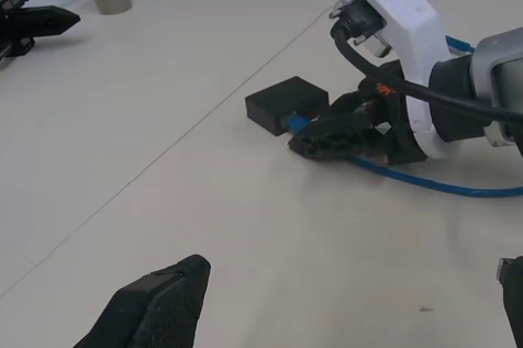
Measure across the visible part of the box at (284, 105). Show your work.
Actual span: about 6.3 cm
Endpoints: (251, 120), (323, 90)
Span in the image = sqrt((323 - 251)^2 + (120 - 90)^2) = 78 px
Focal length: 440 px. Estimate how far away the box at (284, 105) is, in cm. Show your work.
Depth = focal length * actual span / span in the image = 440 * 6.3 / 78 = 35.5 cm
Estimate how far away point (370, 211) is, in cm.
27.0
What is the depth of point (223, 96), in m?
0.395
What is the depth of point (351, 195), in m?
0.281
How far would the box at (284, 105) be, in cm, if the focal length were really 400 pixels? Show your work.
Depth = focal length * actual span / span in the image = 400 * 6.3 / 78 = 32.3 cm
